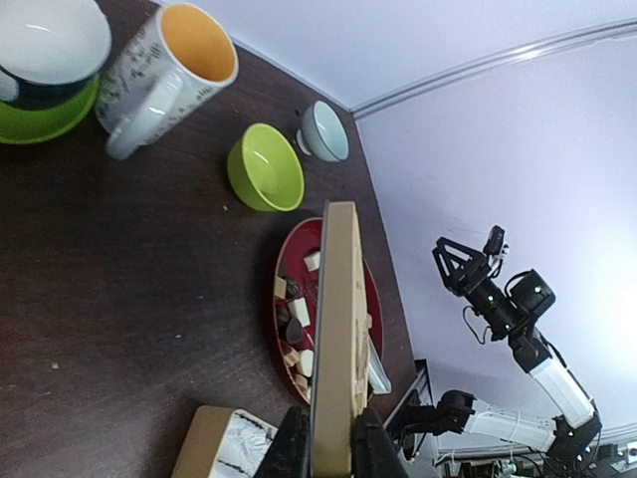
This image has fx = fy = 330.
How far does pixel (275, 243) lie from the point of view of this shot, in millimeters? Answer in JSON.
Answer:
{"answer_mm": 443}
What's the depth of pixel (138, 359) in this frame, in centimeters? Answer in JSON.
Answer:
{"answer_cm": 24.3}
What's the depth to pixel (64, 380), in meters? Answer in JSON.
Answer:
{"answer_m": 0.181}
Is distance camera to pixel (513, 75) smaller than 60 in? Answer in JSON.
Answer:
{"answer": true}
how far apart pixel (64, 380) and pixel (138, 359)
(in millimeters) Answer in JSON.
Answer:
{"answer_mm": 70}
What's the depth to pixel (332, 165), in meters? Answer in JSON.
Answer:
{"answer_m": 0.658}
